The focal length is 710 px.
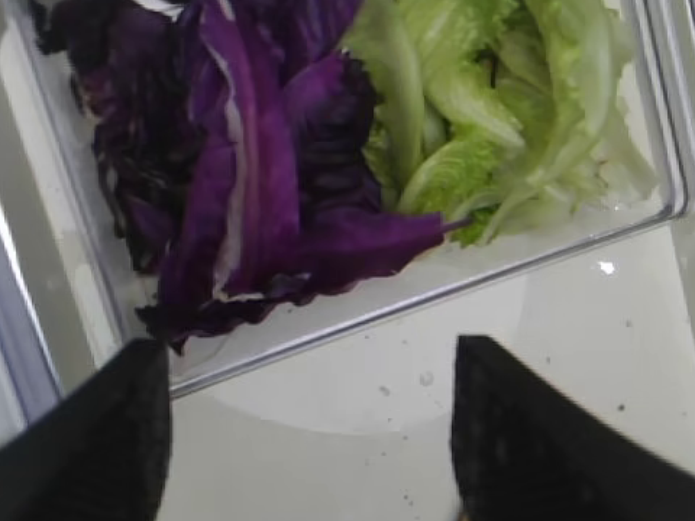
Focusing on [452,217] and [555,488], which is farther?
[452,217]

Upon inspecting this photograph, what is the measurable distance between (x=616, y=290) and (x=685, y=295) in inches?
1.25

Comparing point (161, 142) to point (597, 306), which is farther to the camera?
point (597, 306)

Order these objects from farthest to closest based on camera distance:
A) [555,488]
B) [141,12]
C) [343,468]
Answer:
[343,468] > [141,12] > [555,488]

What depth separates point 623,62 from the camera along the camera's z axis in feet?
0.78

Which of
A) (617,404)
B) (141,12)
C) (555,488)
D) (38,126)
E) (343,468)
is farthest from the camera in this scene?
(617,404)

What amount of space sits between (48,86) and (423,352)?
0.17 m

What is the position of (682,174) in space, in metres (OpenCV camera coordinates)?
(0.110, -0.029, 0.240)

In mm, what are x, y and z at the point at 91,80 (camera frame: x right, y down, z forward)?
(-80, -56, 217)

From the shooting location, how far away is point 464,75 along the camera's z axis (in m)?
0.24

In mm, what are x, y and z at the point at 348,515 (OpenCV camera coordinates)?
(0, 100, 284)

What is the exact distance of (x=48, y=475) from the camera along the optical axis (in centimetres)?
7.5

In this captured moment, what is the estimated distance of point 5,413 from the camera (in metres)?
0.25

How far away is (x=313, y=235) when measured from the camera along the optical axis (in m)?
0.23

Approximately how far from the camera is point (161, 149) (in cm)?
22.3

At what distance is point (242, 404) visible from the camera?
0.27 m

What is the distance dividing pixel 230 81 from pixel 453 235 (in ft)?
0.31

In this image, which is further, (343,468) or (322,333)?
(343,468)

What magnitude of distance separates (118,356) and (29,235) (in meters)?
0.15

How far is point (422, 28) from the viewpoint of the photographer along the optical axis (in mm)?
229

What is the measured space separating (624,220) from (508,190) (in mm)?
44

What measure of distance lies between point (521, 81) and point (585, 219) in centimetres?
5.8

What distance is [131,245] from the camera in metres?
0.23
